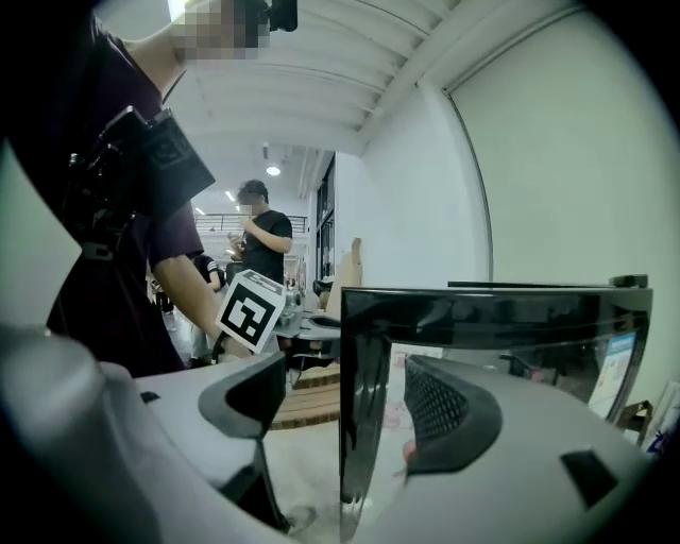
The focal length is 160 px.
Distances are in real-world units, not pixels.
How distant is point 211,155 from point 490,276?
677.3cm

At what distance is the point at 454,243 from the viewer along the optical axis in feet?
2.539

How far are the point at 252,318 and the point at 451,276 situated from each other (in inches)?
37.72

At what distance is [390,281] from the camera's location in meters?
1.370

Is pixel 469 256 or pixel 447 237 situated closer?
pixel 469 256

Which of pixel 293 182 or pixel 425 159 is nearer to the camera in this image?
pixel 425 159

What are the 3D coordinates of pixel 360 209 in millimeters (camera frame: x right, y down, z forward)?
(211, -805, 1905)

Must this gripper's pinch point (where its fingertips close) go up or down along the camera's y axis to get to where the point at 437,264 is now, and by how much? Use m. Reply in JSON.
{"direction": "up", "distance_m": 0.118}

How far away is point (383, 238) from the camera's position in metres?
1.464

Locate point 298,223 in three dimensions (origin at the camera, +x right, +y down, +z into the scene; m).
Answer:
(-1.925, -2.150, 6.456)

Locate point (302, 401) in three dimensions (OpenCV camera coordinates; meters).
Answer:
(-0.309, 0.943, 0.996)

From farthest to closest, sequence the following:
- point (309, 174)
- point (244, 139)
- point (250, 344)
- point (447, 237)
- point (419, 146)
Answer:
point (309, 174)
point (244, 139)
point (419, 146)
point (447, 237)
point (250, 344)

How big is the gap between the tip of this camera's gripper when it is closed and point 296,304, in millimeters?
148

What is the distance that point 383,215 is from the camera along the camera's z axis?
57.44 inches

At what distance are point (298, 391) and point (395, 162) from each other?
2125 mm

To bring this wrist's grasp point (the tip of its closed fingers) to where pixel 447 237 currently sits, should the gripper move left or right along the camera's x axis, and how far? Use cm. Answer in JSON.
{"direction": "right", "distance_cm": 60.4}

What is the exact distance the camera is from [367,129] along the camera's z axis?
1496 mm

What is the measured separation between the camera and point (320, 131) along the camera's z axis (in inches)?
58.98

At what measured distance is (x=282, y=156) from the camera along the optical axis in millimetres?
4390

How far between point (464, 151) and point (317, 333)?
1.239 metres

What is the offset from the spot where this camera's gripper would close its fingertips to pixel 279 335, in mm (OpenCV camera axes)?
(-68, 19, 69)

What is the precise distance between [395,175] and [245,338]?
1.550 m

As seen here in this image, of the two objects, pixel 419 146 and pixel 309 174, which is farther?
pixel 309 174

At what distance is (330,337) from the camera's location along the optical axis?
0.646ft

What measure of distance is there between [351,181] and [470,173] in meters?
1.786

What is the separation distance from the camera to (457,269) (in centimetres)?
76.0

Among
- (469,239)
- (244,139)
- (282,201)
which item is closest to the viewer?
(469,239)
